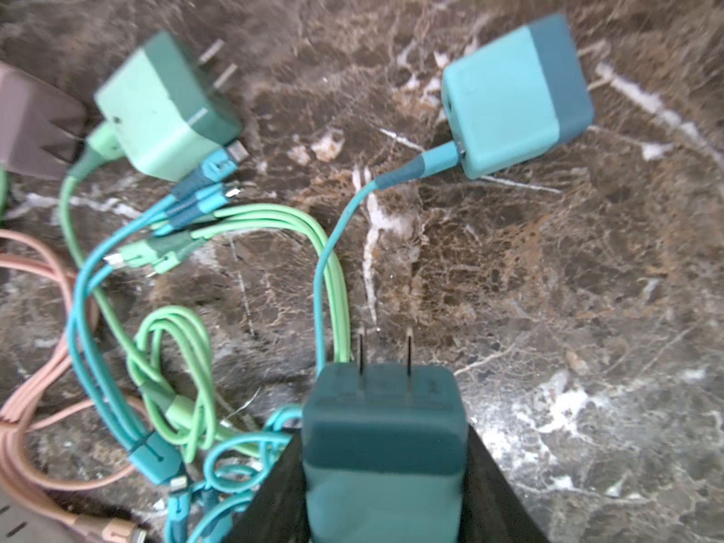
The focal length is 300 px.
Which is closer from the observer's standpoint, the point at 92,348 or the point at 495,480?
the point at 495,480

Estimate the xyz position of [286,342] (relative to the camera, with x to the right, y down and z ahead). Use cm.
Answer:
(-3.7, 3.4, 15.9)

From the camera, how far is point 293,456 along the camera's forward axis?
0.259 ft

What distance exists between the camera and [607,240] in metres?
0.127

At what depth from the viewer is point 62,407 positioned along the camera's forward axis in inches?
7.38

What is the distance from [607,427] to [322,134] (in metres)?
0.185

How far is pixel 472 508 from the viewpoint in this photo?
0.071m

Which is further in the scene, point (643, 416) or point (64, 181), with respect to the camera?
point (64, 181)

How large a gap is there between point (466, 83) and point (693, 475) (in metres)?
0.187

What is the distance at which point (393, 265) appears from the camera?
0.146 meters

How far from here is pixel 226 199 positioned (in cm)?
14.5

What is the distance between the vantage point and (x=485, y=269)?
0.138 metres

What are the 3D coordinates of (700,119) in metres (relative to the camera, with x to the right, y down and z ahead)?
(0.142, -0.060, 0.117)

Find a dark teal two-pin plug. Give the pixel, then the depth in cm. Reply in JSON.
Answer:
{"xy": [380, 423], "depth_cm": 7.2}

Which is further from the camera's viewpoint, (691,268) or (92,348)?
(92,348)

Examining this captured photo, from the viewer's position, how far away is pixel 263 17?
0.493 feet

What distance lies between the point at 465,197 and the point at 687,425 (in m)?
0.137

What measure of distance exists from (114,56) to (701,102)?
0.907 ft

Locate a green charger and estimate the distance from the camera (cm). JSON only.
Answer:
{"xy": [162, 107], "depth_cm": 13.4}
